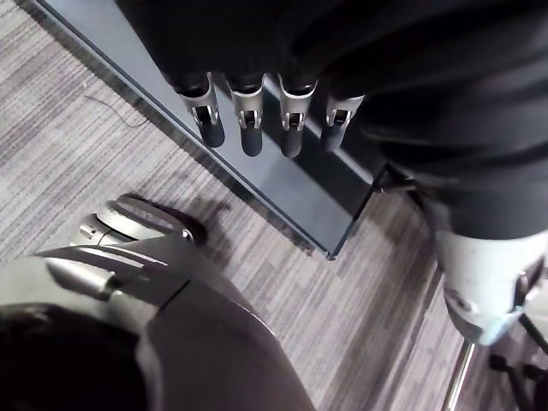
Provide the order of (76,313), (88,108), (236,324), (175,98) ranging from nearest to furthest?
(76,313)
(236,324)
(175,98)
(88,108)

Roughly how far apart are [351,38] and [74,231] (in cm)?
60.4

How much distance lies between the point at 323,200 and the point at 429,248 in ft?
1.794

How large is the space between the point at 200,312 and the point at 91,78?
23.91 inches

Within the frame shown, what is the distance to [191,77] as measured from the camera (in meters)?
0.093

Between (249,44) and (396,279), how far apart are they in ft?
2.835

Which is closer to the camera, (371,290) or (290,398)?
(290,398)

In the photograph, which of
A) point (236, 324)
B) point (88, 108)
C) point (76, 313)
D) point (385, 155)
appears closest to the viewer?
point (385, 155)

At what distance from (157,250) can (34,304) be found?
0.093m

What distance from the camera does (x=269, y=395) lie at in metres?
0.107

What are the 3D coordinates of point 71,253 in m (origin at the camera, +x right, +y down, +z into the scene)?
(-0.110, 0.021, 0.137)

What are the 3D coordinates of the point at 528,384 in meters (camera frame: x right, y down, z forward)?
(0.987, 0.686, 1.030)

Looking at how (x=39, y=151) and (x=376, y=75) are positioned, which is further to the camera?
(x=39, y=151)

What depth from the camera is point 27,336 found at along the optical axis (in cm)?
9.9

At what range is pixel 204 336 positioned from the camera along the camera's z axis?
0.375ft

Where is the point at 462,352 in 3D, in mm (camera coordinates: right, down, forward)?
(511, 394, 741)

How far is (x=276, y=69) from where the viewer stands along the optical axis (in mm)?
78

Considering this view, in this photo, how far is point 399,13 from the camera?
51 mm

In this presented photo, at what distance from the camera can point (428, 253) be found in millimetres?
879

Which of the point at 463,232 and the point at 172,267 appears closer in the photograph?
the point at 463,232

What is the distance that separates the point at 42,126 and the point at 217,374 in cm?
61.3

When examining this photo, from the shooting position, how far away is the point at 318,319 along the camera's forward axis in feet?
2.271

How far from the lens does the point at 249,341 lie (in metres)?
0.128
